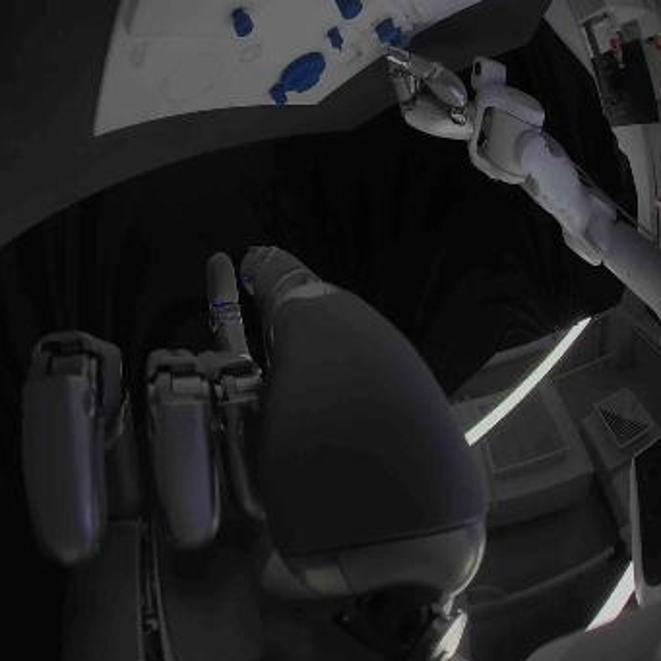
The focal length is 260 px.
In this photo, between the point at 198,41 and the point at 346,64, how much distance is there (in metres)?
0.247

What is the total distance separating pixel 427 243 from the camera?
101.6 cm

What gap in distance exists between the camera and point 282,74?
9.98 inches

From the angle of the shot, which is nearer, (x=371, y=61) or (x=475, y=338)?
(x=371, y=61)

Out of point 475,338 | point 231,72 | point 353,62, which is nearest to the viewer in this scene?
point 231,72

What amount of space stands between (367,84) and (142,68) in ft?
1.411

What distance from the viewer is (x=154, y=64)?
128 millimetres

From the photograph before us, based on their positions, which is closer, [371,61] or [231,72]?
[231,72]

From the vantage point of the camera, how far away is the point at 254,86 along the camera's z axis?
0.250 meters

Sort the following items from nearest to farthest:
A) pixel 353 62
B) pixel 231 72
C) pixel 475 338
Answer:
1. pixel 231 72
2. pixel 353 62
3. pixel 475 338

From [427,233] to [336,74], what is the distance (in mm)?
772

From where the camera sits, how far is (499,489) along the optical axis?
2.056 m

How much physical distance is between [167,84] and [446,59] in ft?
1.855

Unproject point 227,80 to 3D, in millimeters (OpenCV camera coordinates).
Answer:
(-98, -211, 210)

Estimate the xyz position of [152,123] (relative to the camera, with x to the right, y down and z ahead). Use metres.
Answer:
(-0.181, -0.179, 0.200)

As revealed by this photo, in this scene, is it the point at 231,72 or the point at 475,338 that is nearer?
the point at 231,72

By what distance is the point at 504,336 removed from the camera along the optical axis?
4.459 ft

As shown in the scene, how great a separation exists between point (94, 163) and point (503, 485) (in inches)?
115.51

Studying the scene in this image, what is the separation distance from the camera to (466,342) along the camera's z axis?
4.175ft

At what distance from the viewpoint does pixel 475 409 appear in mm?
2741

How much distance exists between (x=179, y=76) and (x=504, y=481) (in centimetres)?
287.5

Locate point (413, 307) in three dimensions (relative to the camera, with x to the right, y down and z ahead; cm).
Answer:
(35.9, -7.8, 110.7)

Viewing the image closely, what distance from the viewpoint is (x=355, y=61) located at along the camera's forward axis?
0.308 metres
